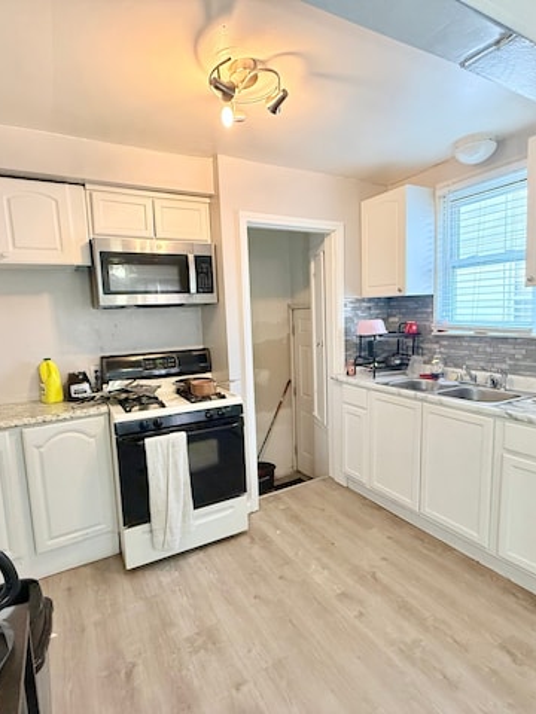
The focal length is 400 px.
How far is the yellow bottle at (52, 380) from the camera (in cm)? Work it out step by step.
Endpoints: (47, 357), (53, 404)
Physical size ≈ 28.9 cm
Size in pixels = √((53 − 47)² + (404 − 357)²) = 47 px
Distance from the camera = focal length × physical size ÷ size in pixels = 400 × 28.9 ÷ 47 = 246.0 cm
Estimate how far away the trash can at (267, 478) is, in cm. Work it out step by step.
Endpoints: (263, 460), (263, 494)
Physical size ≈ 31.1 cm
Size in pixels = 494 − 460 = 34 px
Distance from the camera = focal length × physical size ÷ size in pixels = 400 × 31.1 ÷ 34 = 365.9 cm
